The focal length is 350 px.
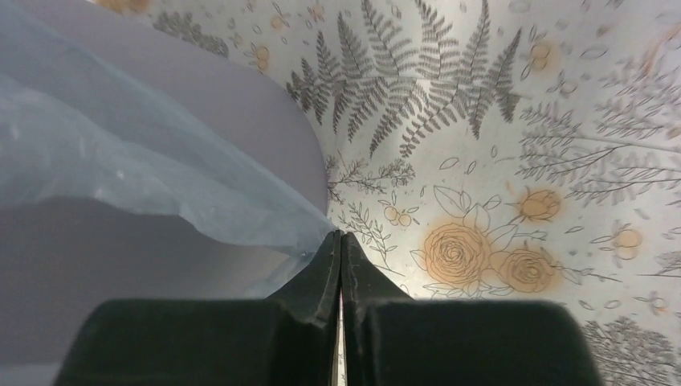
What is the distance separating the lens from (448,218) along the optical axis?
0.710 ft

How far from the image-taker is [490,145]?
0.20 metres

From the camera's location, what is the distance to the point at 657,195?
0.17 metres

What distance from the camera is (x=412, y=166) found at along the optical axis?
221mm

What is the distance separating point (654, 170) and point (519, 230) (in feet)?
0.23

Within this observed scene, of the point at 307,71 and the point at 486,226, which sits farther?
the point at 307,71

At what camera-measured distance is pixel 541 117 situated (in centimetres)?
18.9

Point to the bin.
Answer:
(225, 104)

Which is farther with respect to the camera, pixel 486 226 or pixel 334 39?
pixel 334 39

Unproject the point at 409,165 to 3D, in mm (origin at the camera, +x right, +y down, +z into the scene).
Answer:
(42, -20, 222)

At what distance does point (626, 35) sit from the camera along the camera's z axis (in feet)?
0.56

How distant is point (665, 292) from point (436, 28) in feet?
0.61

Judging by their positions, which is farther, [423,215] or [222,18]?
[222,18]

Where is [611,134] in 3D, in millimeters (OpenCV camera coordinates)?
(138, -32, 177)

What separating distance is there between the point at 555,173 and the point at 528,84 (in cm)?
5.1

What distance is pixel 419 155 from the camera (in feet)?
0.72

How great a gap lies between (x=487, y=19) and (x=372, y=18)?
0.07 metres

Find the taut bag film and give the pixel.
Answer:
(121, 161)

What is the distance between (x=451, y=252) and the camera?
8.61 inches
